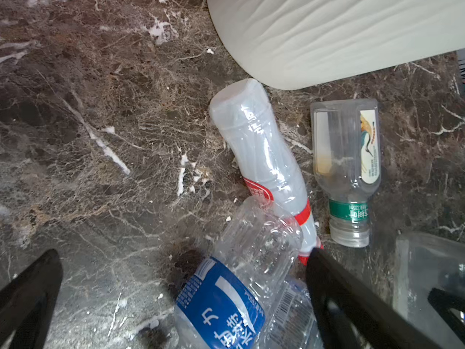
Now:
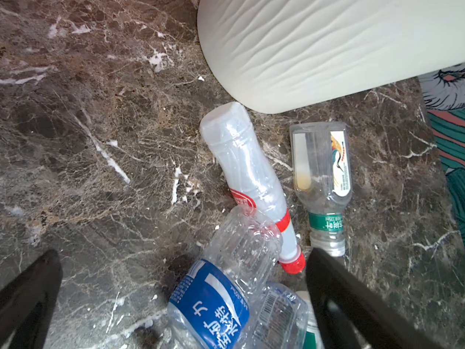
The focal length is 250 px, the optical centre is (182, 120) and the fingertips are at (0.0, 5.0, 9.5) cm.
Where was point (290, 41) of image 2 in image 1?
[320, 4]
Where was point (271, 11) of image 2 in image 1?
out of view
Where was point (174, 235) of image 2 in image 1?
[180, 230]
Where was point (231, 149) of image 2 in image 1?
[247, 134]
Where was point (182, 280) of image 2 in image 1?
[190, 280]
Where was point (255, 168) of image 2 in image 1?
[273, 156]
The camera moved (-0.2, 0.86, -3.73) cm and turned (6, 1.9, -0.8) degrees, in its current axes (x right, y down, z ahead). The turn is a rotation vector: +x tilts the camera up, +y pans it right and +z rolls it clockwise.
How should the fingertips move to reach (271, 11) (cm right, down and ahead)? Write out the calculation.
In image 1: out of view, so can't triangulate
Depth ≈ 23.3 cm
Right of the camera ≈ 8.4 cm
Down from the camera ≈ -9.5 cm
From the fingertips = (right, down, depth) - fingertips = (8.4, -9.5, 23.3) - (0.0, 5.0, 9.5) = (8.4, -14.5, 13.8) cm
Would closing now pinch that exact spot? no
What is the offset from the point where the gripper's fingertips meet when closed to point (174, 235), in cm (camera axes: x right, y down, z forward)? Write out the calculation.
In image 1: (180, 230)
Lens distortion: small
Corrected for the turn = (180, 230) rotated by (-6, -1.9, 0.8) degrees = (170, 263)
Disparity in y = 263 - 235 = 28 px
Pixels from centre = 263 - 120 = 143 px
Depth = (focal length × move down - pixels from centre × move ahead) / disparity = (250 × 0.86 - 143 × (-3.73)) / 28 = (215 - (-533.39)) / 28 = 748.39 / 28 = 26.7 cm
Right of the camera ≈ -0.9 cm
Down from the camera ≈ 11.5 cm
From the fingertips = (right, down, depth) - fingertips = (-0.9, 11.5, 26.7) - (0.0, 5.0, 9.5) = (-0.9, 6.5, 17.2) cm
Would closing now pinch that exact spot? no
